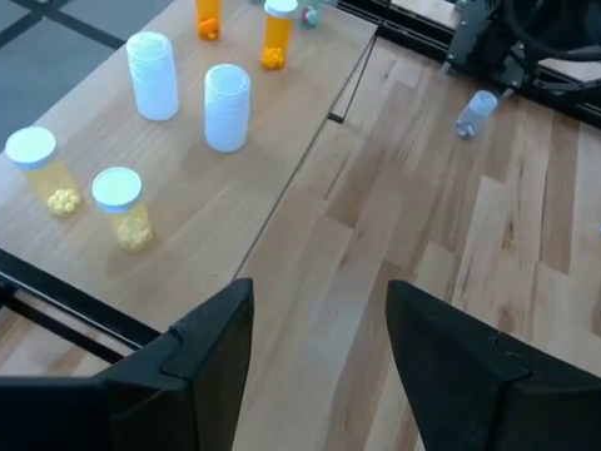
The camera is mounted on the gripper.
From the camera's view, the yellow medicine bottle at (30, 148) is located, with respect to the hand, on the left.
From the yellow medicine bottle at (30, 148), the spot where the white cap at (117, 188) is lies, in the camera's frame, 5 centimeters right, 2 centimeters down and 1 centimeter back.
